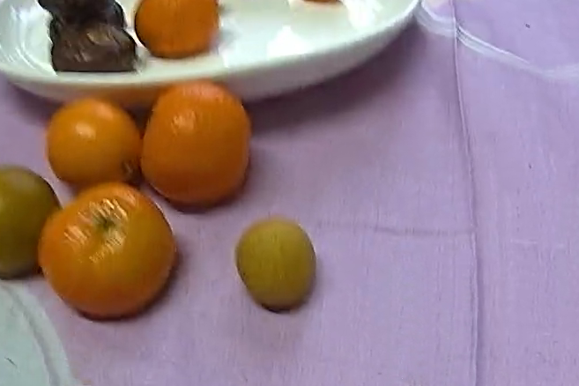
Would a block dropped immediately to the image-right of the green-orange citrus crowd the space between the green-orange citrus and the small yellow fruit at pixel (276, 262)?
yes
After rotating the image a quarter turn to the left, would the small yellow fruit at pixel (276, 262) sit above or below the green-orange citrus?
above
